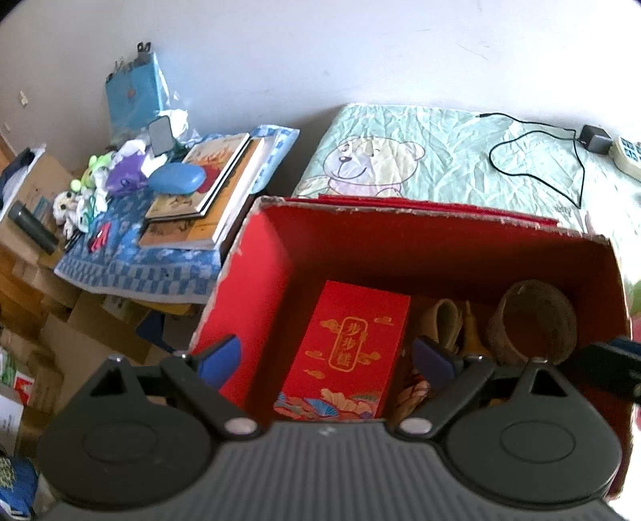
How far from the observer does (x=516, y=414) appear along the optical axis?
0.184 feet

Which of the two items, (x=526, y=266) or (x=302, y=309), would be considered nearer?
(x=526, y=266)

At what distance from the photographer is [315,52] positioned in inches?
17.14

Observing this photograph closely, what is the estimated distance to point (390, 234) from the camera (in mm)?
214

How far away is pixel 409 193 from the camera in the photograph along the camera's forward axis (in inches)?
14.26

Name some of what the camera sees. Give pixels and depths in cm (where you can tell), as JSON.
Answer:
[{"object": "round woven basket", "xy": [533, 325], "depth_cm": 23.1}, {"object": "green bear-print sheet", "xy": [401, 152], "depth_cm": 41.2}, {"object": "blue case", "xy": [176, 180], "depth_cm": 41.9}, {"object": "red cardboard box", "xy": [257, 289], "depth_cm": 23.5}, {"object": "black cable", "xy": [528, 172]}, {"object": "coiled tan strap", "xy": [445, 317], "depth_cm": 23.1}]

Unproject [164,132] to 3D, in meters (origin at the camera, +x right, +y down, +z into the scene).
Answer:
(-0.347, -0.277, 0.504)

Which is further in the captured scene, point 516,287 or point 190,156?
point 190,156

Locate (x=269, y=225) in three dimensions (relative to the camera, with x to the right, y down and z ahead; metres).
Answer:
(-0.050, -0.032, 0.240)

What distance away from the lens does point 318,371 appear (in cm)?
21.9

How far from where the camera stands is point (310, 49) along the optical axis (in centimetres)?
43.1

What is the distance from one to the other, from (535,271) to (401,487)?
22.2 cm

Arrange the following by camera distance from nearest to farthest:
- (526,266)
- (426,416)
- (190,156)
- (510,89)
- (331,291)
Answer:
(426,416) → (526,266) → (331,291) → (510,89) → (190,156)

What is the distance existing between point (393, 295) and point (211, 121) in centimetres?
63.4

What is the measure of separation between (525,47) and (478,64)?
0.095m

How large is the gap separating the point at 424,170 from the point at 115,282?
50.8 cm

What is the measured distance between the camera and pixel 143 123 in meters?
0.540

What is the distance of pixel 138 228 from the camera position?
45.8 cm
